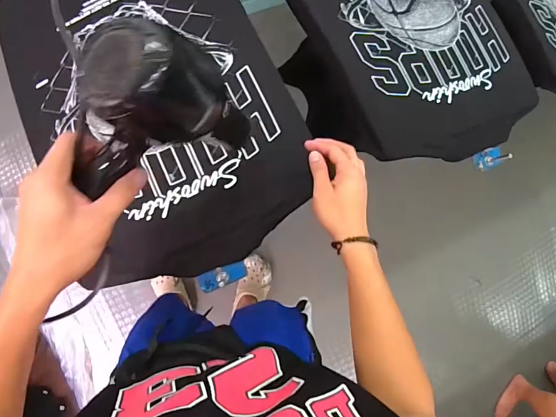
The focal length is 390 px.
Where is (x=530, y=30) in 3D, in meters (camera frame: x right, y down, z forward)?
(0.568, -0.410, 0.650)

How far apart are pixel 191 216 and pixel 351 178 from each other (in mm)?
236

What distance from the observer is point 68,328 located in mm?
1264

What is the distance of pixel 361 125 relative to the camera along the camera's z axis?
0.600 m

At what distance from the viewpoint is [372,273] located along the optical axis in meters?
0.436

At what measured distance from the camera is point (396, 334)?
40.5 centimetres

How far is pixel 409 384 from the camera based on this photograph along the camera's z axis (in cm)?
37.1

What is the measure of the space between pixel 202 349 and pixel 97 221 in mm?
323

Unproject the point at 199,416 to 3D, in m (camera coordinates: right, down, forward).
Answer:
(-0.059, 0.164, 0.268)

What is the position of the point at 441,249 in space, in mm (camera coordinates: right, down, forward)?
(692, 148, 1515)

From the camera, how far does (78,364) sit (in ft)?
4.091

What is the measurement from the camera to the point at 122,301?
1.321 m

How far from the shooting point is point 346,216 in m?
0.451

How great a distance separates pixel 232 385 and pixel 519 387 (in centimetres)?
158.3

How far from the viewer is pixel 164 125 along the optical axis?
0.286 metres
